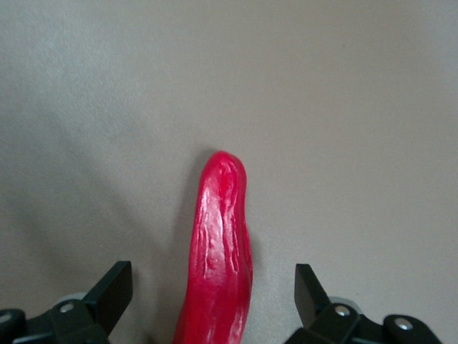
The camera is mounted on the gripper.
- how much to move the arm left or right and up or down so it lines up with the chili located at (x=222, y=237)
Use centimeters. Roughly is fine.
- Right by 1 centimetre, then up by 3 centimetres
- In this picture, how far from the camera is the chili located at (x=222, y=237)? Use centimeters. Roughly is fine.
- 14 centimetres
